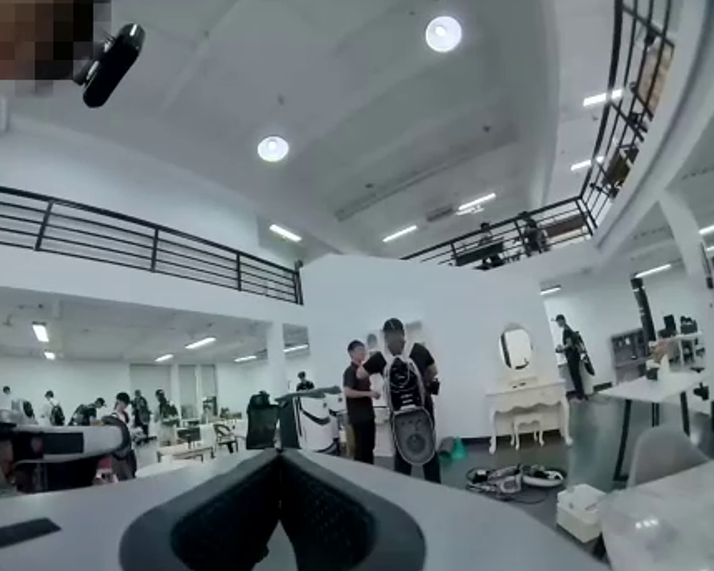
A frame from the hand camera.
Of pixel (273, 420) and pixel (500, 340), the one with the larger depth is pixel (500, 340).
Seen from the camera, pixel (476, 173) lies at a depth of 22 feet.
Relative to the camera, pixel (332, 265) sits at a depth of 16 feet.
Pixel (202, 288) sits 10 feet from the camera.
